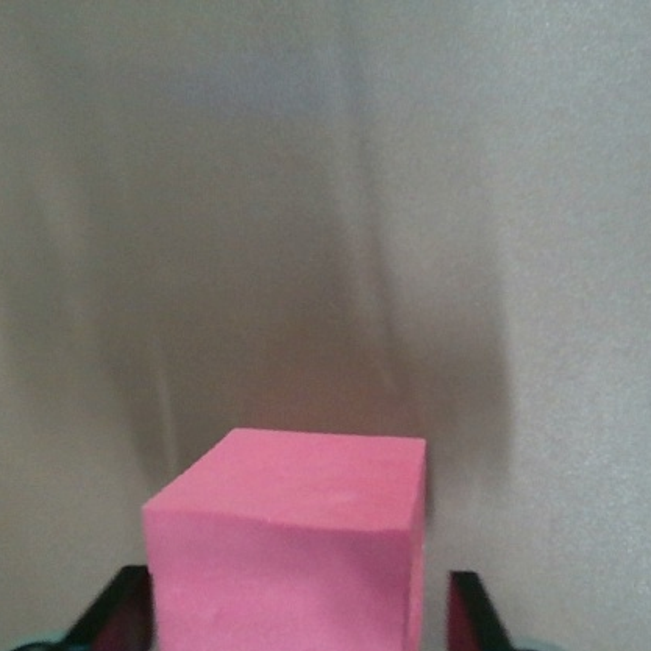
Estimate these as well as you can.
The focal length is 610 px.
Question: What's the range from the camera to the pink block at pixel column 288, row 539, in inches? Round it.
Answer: The image puts the pink block at pixel column 288, row 539 at a depth of 5 in.

